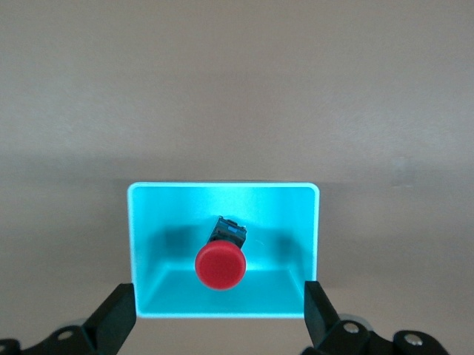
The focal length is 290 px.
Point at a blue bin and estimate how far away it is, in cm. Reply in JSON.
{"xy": [173, 216], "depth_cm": 29.3}
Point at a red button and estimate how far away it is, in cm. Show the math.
Location: (221, 264)
Edges: (195, 265), (245, 265)
Size in the image = 245 − 195 = 50 px
Real size ≈ 3.7 cm
Depth = focal length × real size ÷ size in the image = 290 × 3.7 ÷ 50 = 21.5 cm
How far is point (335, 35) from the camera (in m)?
0.270
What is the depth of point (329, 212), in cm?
29.2
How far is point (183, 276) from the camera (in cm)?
28.9
